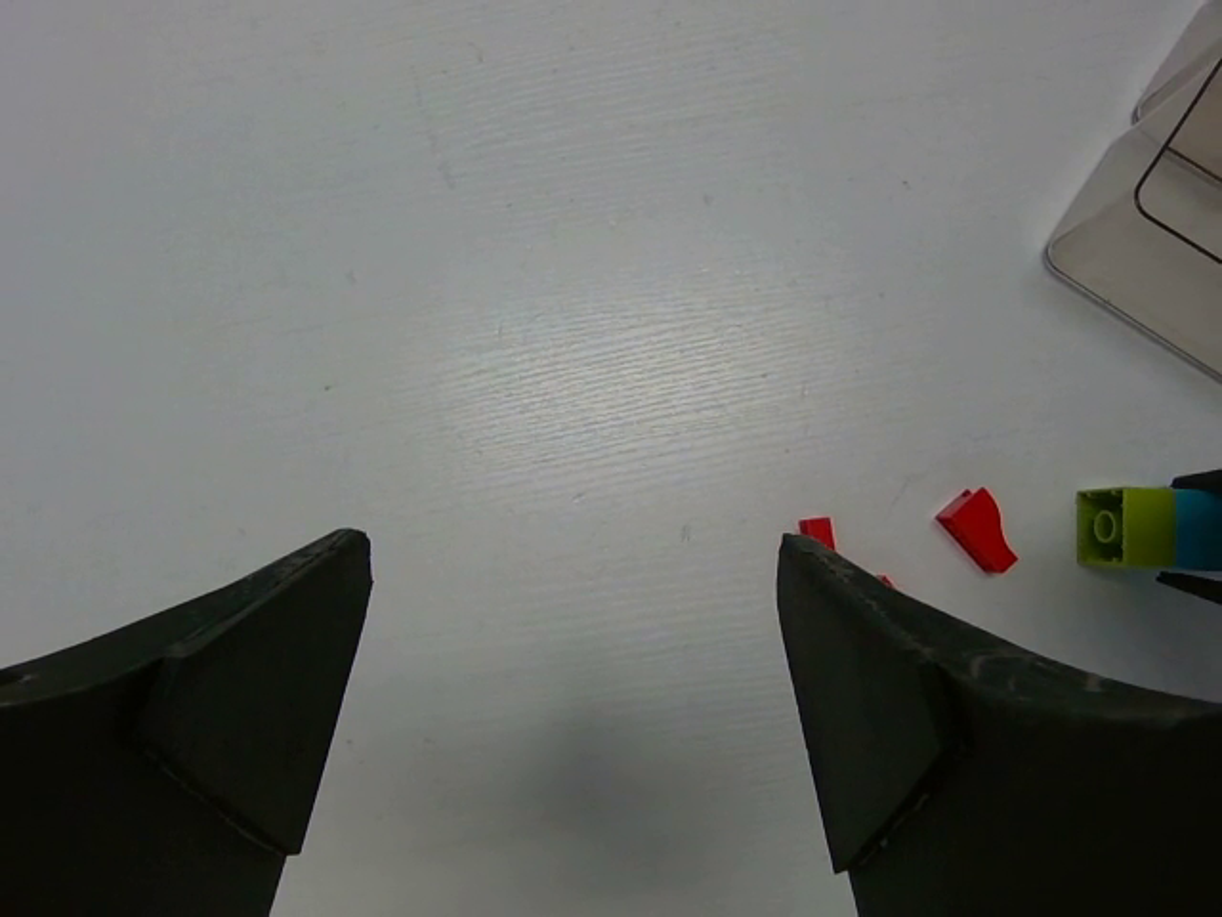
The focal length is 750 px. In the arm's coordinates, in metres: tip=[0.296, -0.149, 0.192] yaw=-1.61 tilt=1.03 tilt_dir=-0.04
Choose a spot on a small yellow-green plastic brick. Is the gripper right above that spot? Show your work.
Small yellow-green plastic brick: at (1127, 524)
Where the gripper would land: (583, 562)
Error right in the image ≈ 0.216 m
Error up in the image ≈ 0.015 m
Image right, in the arm's axes = (cos(yaw), sin(yaw)) = (cos(-1.61), sin(-1.61)) = (-0.039, -0.999)
Image up, in the arm's axes = (-sin(yaw), cos(yaw)) = (0.999, -0.039)
Move = error right × image right + error up × image up = 0.216 × (-0.039, -0.999) + 0.015 × (0.999, -0.039) = (0.007, -0.216) m
New position = tip + move = (0.296, -0.149) + (0.007, -0.216) = (0.303, -0.365) m
Distance to move = √(0.007² + (-0.216)²) = 0.216 m
Lined up (within 0.02 m)? 0.216 ≥ 0.02, so no
